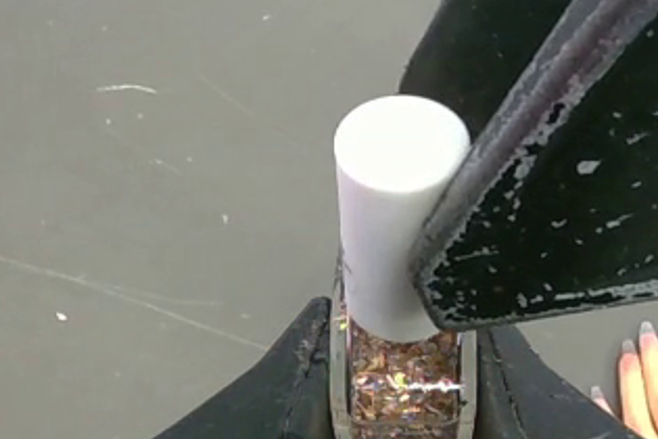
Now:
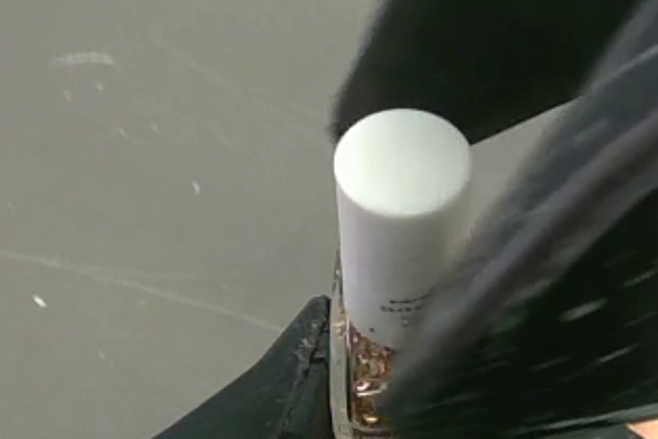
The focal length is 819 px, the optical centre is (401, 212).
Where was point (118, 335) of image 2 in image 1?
[135, 356]
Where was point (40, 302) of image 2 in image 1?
[63, 317]
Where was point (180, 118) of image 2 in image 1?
[215, 151]
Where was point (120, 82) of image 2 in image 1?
[159, 113]
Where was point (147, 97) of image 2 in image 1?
[184, 129]
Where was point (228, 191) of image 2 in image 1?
[256, 224]
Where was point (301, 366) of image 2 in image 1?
on the gripper
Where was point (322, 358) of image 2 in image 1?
on the gripper
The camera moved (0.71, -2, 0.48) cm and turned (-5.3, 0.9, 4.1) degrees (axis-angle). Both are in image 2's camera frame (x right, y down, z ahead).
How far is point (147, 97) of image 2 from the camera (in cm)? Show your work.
Same point in image 1: (184, 129)
Lens distortion: small
With the camera's turn undone = (184, 129) rotated by (5.3, -0.9, -4.1) degrees = (159, 68)
Disparity in y = 68 - 97 = -29 px
Pixels from centre = 68 - 212 = -144 px
Depth = (focal length * move down - pixels from centre * move ahead) / disparity = (819 * (-2) - (-144) * 0.48) / (-29) = (-1638 - (-69.12)) / (-29) = -1568.88 / (-29) = 54.1 cm
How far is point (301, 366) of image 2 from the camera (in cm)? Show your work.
Same point in image 1: it moves with the camera, so can't triangulate
Depth by eye: about 11.0 cm
